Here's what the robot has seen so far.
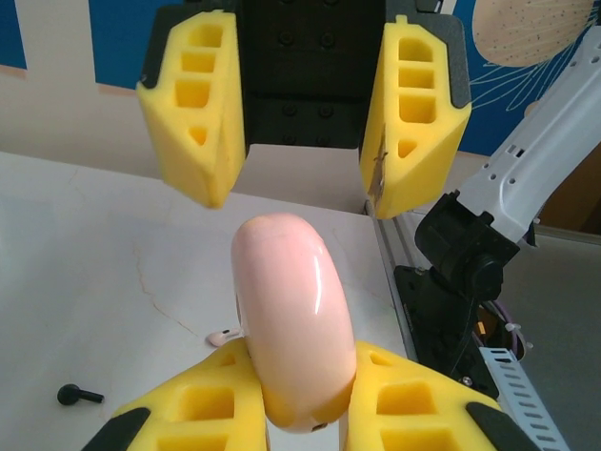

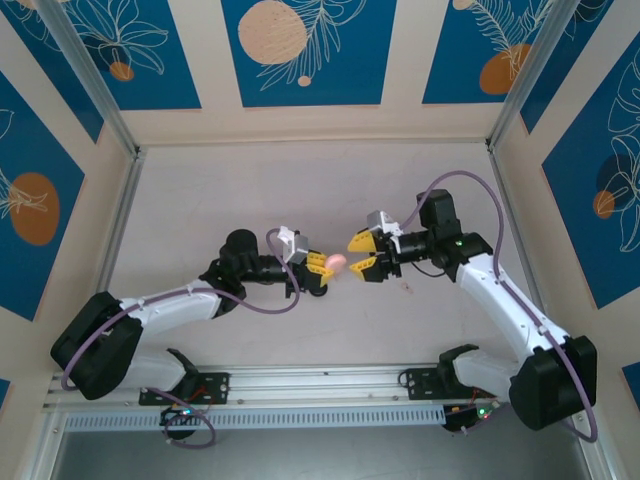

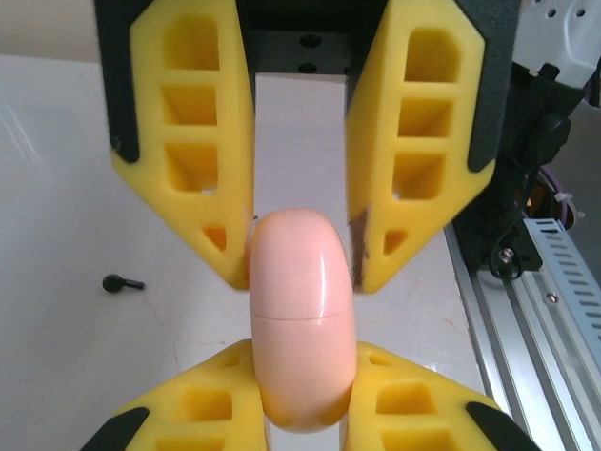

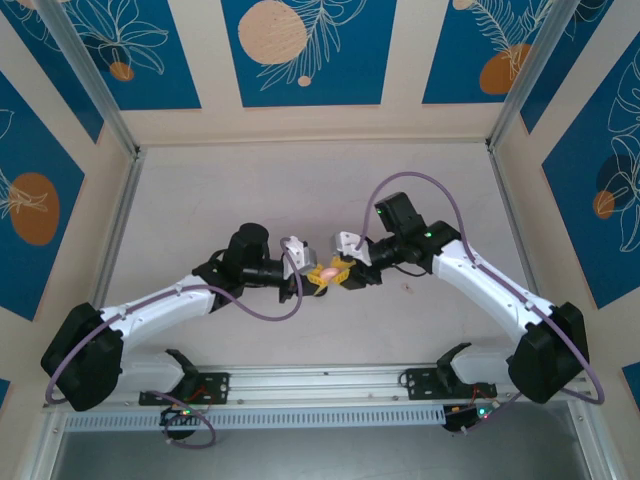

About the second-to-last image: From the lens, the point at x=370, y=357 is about 0.079 metres away.
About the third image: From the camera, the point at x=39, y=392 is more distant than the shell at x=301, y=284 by 0.184 metres.
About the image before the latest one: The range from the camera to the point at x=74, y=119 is 0.479 metres.
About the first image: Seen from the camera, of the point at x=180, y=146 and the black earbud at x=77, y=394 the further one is the black earbud at x=77, y=394.
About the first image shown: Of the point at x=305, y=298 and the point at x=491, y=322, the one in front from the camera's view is the point at x=305, y=298.
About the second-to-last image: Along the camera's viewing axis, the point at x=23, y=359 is 0.266 metres out.
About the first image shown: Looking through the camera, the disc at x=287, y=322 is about 0.066 metres away.
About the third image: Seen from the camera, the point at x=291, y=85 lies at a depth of 0.571 metres.
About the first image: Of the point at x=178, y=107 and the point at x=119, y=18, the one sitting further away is the point at x=119, y=18.
